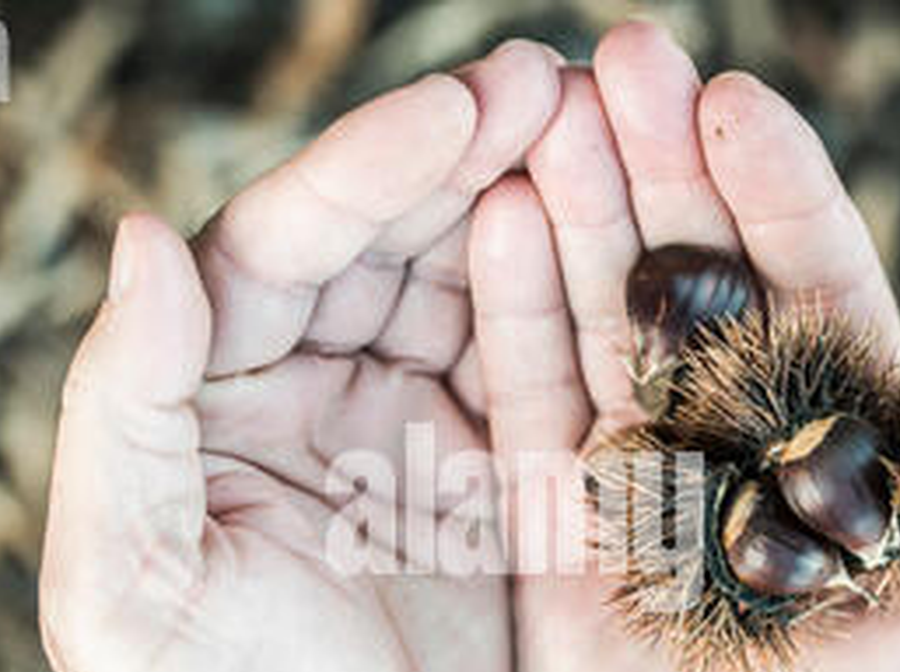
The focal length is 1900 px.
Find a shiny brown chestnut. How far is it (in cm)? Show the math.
Position in the image: (681, 309)
Edges: (639, 400), (712, 250)
Size in the image = √((712 − 639)² + (400 − 250)²) = 167 px
Real size ≈ 3.3 cm
Depth = focal length × real size ÷ size in the image = 1900 × 3.3 ÷ 167 = 37.5 cm
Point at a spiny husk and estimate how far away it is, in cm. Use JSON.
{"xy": [737, 442], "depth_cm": 36.6}
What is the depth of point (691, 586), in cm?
36.2
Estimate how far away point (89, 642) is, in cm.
33.9
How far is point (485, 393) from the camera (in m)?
0.397
